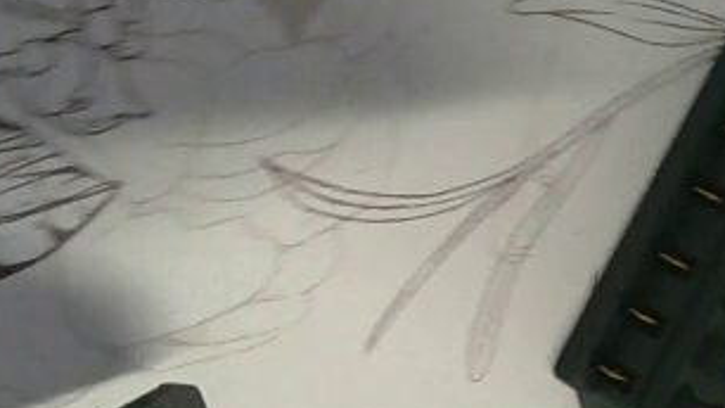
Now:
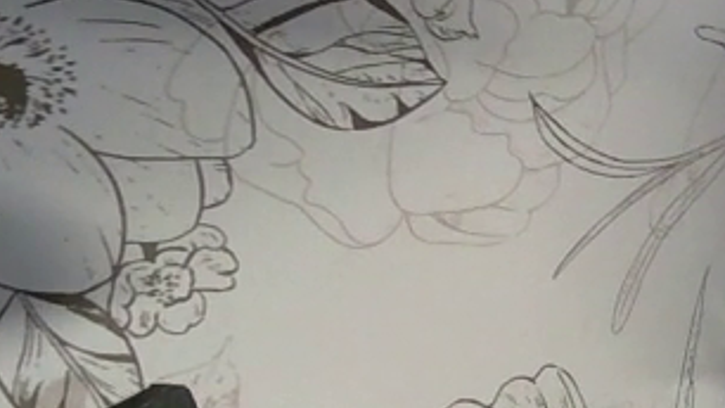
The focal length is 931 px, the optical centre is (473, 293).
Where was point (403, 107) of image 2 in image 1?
[61, 233]
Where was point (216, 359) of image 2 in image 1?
out of view
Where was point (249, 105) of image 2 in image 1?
out of view
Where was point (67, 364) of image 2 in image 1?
out of view
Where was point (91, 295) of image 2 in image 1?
out of view
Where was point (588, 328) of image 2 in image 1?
[436, 388]
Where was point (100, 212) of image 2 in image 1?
out of view
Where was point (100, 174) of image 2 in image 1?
out of view
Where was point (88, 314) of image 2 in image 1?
out of view
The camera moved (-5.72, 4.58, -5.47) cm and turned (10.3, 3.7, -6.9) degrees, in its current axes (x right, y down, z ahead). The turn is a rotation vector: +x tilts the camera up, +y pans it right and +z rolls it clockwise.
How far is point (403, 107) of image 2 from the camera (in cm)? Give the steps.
Match in image 1: (61, 233)
Lens distortion: small
With the camera's turn undone = (61, 233) rotated by (-10.3, -3.7, 6.9) degrees = (-13, 347)
Parallax in x = -13 − 403 = -416 px
Pixels from centre = -13 − 473 = -486 px
Depth = (focal length × move right − pixels from centre × move ahead) ÷ parallax = (931 × (-5.72) − (-486) × (-5.47)) ÷ (-416) = (-5325.32 − 2658.42) ÷ (-416) = -7983.74 ÷ (-416) = 19.2 cm
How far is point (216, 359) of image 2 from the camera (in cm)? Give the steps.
Match in image 1: out of view, so can't triangulate
Depth ≈ 18.5 cm
